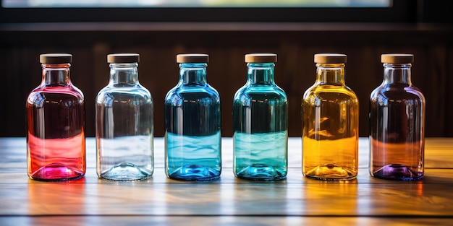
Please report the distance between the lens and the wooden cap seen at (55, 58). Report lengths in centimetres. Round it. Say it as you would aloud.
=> one hundred thirty-two centimetres
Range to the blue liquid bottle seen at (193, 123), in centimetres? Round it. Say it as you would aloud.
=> one hundred thirty-five centimetres
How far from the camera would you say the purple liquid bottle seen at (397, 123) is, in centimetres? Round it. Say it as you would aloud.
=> one hundred thirty-five centimetres
